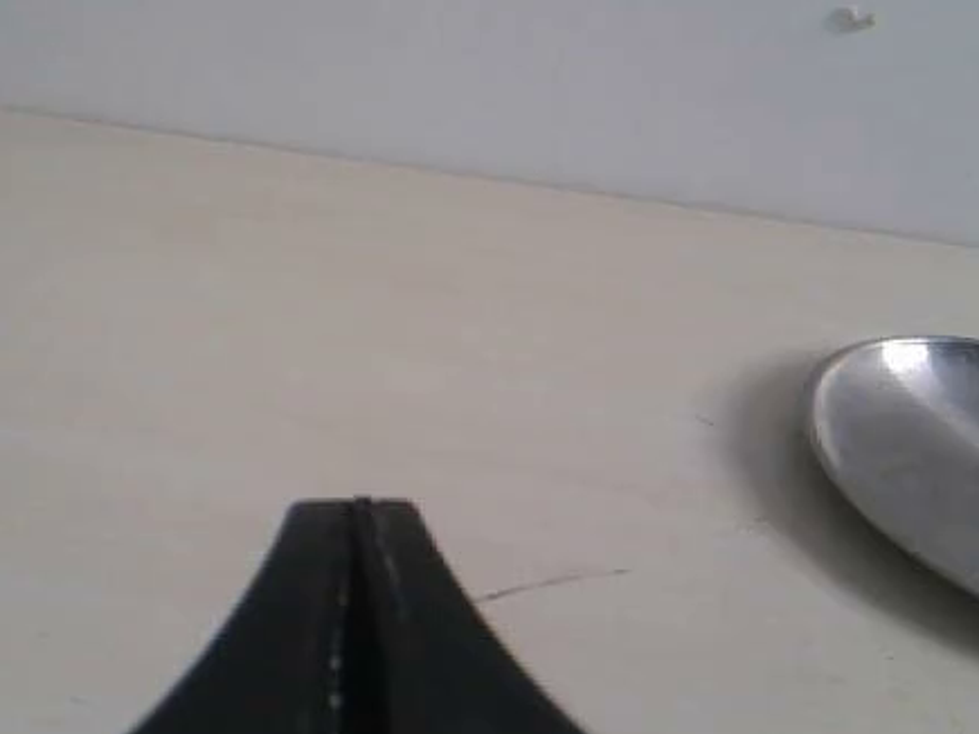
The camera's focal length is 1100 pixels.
What's the sideways correction so the jaws line up with the plate located at <962, 467>?
right 25.4 cm
What's the along-axis gap between the gripper tips and the plate located at <962, 467>?
31.0 cm
